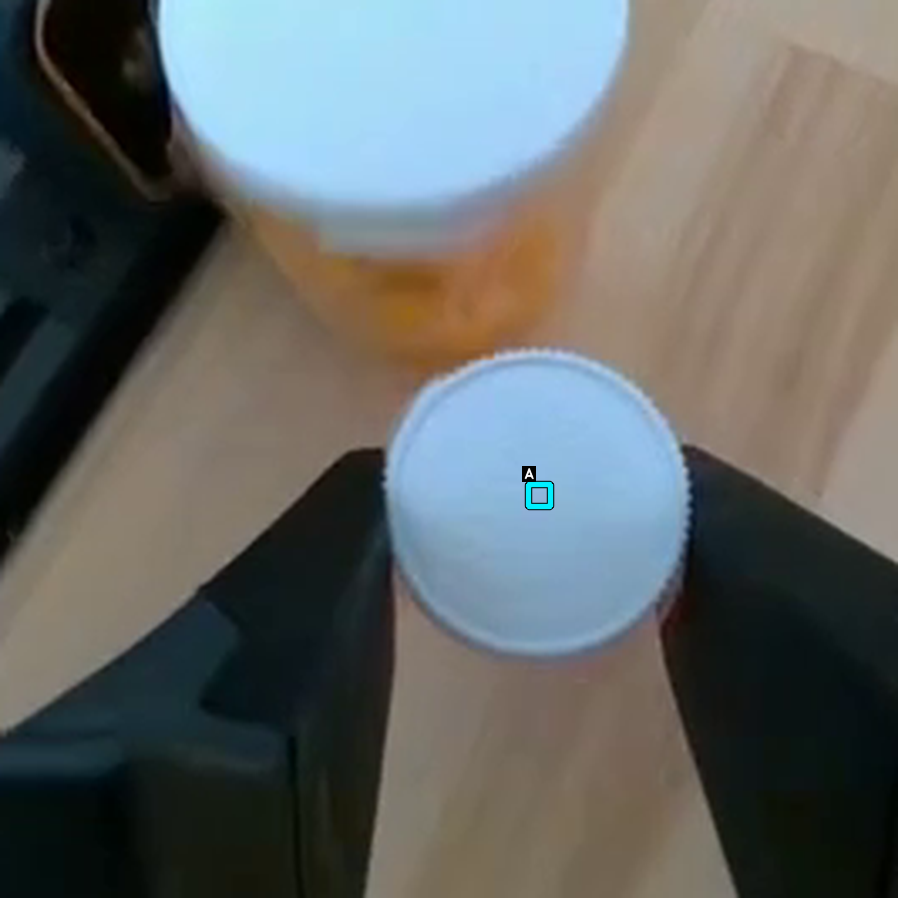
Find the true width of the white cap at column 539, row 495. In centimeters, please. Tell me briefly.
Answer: 2.6 cm wide.
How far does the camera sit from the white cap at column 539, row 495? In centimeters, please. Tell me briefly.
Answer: It's roughly 9.2 cm from the lens.
